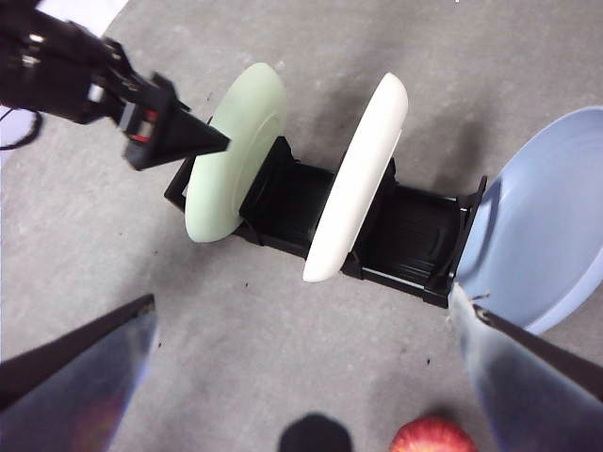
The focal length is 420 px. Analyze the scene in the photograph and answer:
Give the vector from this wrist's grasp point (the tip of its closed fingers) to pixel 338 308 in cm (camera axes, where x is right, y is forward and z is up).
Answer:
(3.1, 31.3, -6.3)

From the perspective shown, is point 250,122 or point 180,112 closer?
point 180,112

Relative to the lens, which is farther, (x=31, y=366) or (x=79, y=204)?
(x=79, y=204)

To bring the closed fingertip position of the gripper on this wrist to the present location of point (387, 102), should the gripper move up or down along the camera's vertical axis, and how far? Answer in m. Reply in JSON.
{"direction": "up", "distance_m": 0.117}

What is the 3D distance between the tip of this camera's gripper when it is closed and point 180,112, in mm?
225

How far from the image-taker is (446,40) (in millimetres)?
561

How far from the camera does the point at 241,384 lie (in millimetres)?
80

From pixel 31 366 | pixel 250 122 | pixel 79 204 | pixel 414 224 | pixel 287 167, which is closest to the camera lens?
pixel 31 366

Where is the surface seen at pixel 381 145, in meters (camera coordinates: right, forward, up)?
(0.052, 0.309, 0.058)

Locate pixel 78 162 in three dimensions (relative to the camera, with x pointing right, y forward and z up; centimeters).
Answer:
(-36.7, 68.0, 9.9)

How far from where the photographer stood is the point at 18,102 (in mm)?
262

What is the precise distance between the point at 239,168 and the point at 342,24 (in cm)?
35.4

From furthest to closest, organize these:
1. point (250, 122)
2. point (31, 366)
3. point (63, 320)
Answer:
point (63, 320) → point (250, 122) → point (31, 366)

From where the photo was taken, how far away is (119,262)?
564mm

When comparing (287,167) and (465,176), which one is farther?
(287,167)

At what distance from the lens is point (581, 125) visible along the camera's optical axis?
334 millimetres

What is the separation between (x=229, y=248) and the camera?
1.705ft

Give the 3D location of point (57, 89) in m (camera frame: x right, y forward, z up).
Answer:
(-0.159, 0.270, 0.085)

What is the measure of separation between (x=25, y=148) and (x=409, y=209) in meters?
0.67

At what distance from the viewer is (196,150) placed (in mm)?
329

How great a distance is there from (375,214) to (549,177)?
16.3 centimetres

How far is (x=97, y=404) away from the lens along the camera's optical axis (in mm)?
54

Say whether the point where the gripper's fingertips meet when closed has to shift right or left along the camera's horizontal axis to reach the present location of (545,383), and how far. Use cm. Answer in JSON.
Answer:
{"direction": "right", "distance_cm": 4.5}

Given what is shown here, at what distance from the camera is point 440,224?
17.59 inches

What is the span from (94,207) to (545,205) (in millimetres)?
577

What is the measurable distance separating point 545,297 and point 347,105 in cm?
36.6

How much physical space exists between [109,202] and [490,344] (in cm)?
61.9
